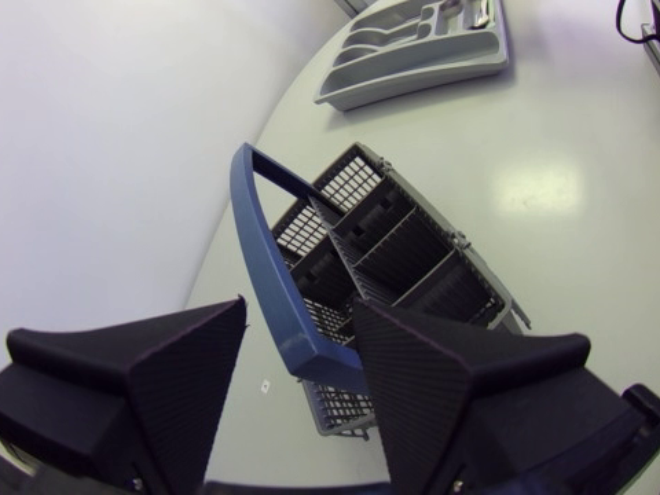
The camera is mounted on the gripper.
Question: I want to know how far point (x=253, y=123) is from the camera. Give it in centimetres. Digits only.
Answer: 79.7

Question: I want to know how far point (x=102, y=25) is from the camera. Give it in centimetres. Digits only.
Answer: 45.9

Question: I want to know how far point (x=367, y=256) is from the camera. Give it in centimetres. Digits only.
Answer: 24.2

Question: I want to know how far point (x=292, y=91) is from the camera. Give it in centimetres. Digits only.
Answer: 78.5

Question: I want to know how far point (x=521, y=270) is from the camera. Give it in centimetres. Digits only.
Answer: 25.3

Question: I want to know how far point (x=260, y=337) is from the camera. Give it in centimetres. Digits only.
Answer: 45.8

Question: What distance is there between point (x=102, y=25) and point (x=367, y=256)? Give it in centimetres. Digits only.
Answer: 82.2

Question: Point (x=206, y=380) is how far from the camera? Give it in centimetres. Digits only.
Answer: 7.0

